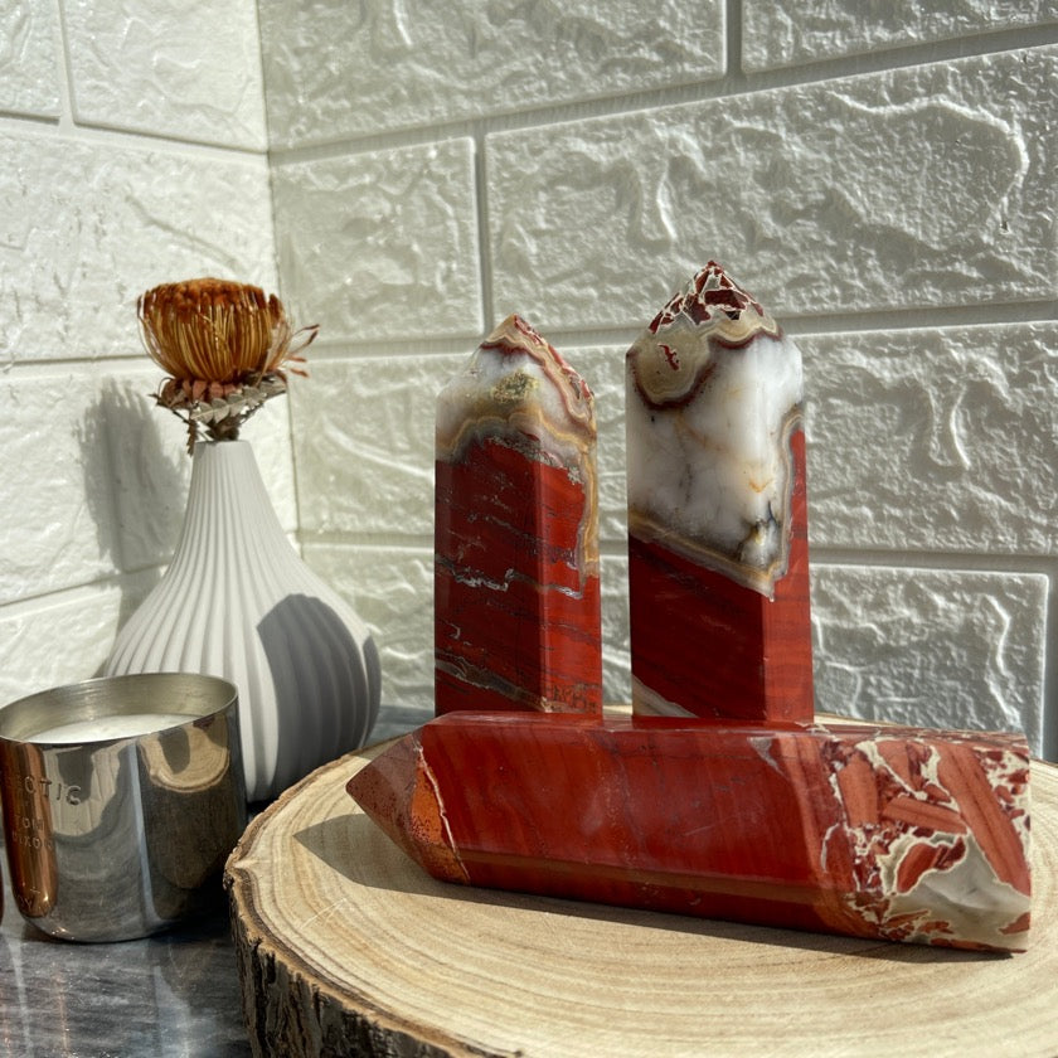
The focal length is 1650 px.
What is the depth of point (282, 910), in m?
0.39
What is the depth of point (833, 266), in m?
0.52
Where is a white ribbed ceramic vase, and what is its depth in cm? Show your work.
Location: (256, 627)
Opposite edges: (195, 446), (319, 763)
Size in the image = √((319 - 195)² + (763 - 446)²) = 340 px
Physical size ≈ 10.8 cm
Depth = focal length · physical size / size in the image = 1650 · 10.8 / 340 = 52.4 cm
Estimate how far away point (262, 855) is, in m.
0.42
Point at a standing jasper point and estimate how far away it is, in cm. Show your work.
Location: (717, 510)
Opposite edges: (709, 265), (724, 714)
Size in the image = √((724 - 709)² + (714 - 265)²) = 449 px
Physical size ≈ 11.2 cm
Depth = focal length · physical size / size in the image = 1650 · 11.2 / 449 = 41.2 cm
